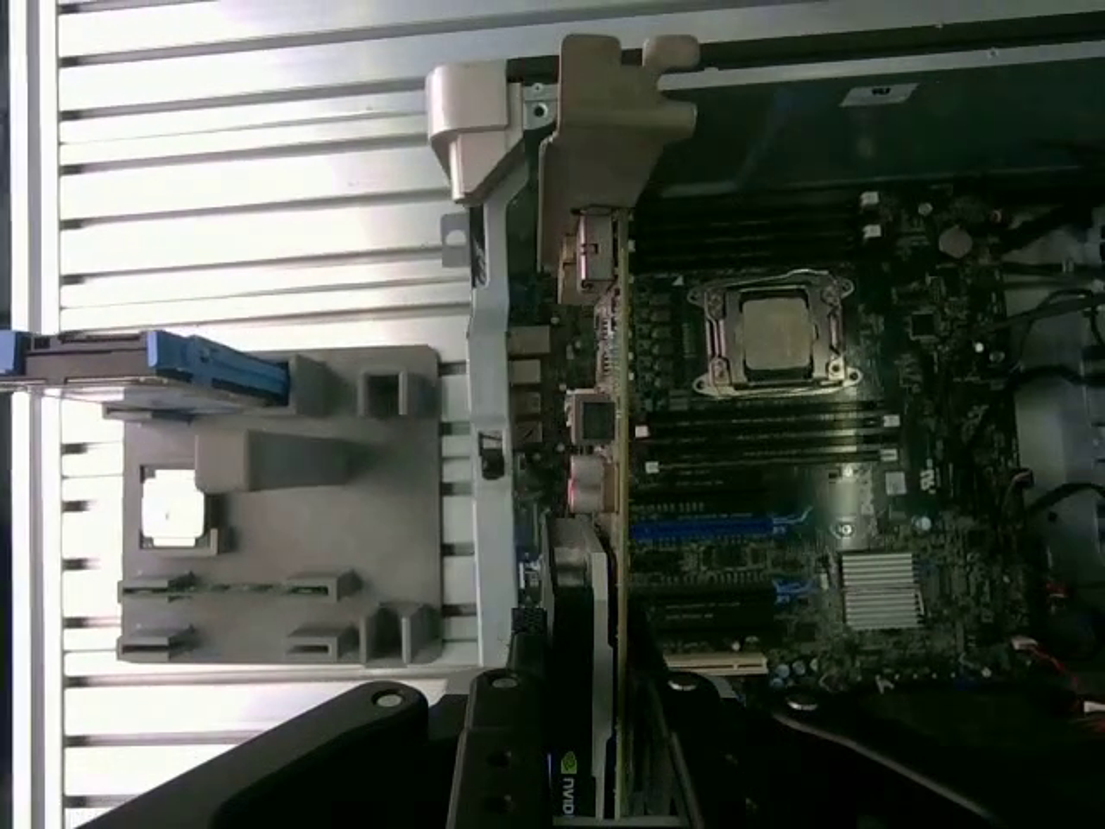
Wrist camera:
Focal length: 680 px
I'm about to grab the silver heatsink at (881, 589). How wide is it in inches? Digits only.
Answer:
1.7
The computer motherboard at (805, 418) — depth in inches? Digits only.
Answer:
16.4
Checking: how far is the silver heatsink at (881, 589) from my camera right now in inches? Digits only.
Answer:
16.0
